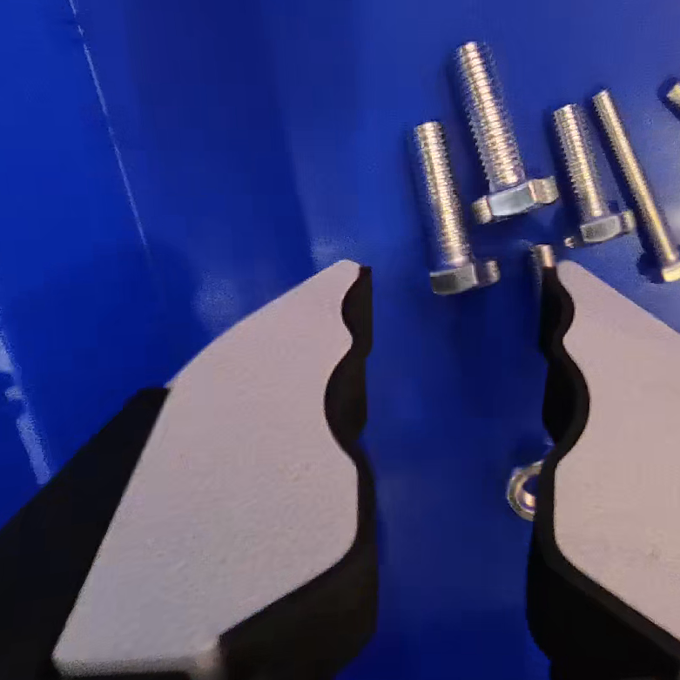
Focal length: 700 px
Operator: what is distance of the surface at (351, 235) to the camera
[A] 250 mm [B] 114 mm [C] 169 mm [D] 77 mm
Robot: C
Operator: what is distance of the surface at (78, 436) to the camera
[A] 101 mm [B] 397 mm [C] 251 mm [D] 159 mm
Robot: D
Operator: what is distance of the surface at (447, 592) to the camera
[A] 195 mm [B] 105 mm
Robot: A
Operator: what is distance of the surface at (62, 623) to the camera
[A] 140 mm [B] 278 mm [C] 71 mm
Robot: C
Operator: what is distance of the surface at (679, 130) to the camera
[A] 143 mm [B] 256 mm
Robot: A
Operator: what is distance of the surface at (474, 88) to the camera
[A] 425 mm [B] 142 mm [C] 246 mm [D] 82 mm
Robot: B
